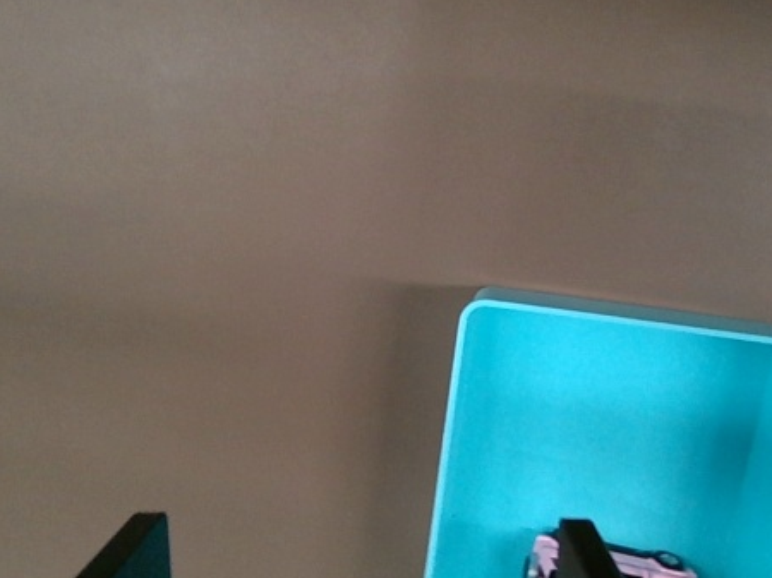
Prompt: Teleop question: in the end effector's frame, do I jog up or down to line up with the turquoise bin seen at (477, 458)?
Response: down

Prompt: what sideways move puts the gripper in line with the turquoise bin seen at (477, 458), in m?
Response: 0.065m to the right

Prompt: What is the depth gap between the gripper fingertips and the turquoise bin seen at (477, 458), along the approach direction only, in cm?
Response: roughly 34.0cm

